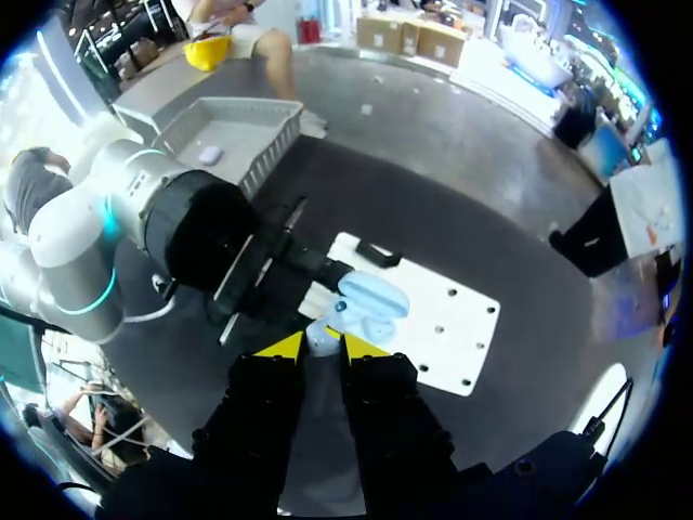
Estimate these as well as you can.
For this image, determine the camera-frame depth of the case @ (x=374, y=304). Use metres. 0.142 m
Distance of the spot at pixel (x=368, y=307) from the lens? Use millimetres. 144 mm
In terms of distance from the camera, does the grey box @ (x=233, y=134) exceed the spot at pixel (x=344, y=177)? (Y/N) Y
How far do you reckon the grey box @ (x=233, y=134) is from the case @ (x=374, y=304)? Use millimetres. 516 mm
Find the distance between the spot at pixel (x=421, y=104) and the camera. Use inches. 61.3 in
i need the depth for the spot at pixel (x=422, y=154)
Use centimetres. 133.9 cm
